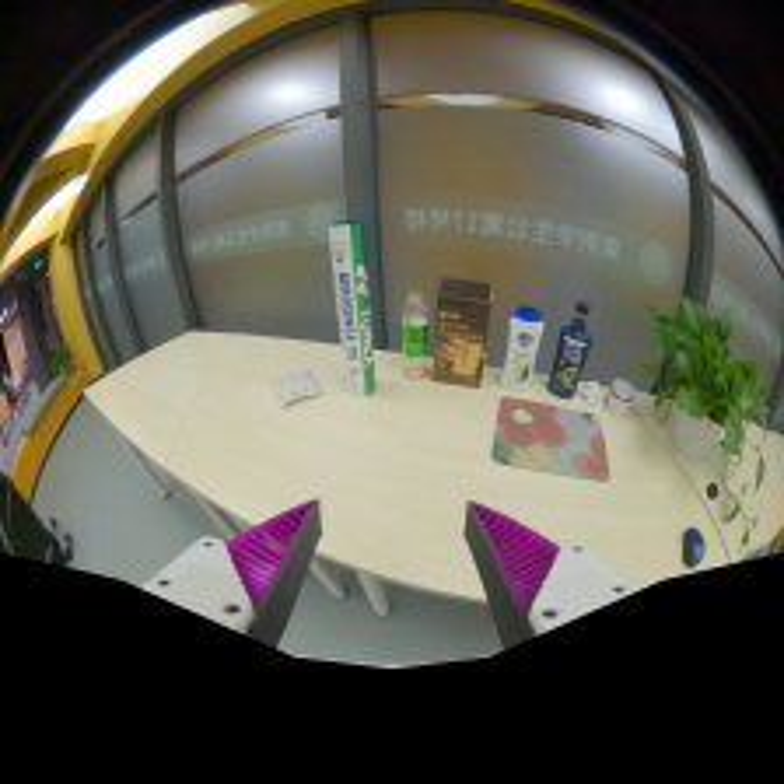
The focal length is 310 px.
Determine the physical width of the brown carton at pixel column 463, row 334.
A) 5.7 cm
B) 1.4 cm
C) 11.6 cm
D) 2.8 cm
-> C)
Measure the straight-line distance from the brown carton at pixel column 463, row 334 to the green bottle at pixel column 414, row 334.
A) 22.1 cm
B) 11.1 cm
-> B)
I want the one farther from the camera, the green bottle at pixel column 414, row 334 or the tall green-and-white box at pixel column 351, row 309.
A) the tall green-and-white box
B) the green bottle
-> B)
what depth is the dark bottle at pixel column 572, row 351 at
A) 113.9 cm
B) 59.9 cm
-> B)
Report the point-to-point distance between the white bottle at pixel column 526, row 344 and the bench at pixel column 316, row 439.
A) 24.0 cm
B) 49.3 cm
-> B)
